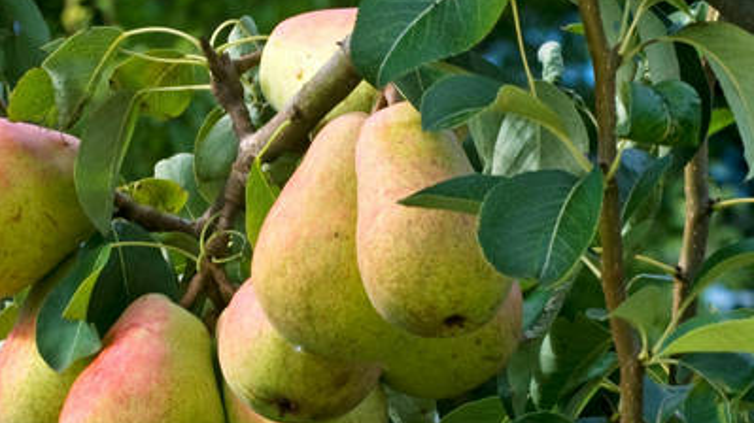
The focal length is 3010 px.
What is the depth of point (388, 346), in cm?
109.4
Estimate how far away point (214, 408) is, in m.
1.143
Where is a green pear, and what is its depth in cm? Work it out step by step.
Location: (318, 253)
Endpoints: (318, 354), (320, 131)
Span in pixels = √((320 − 318)² + (354 − 131)²) = 223 px
Actual span ≈ 8.0 cm
Depth = focal length × actual span / span in pixels = 3010 × 8.0 / 223 = 108.0 cm
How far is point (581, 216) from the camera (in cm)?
102.3
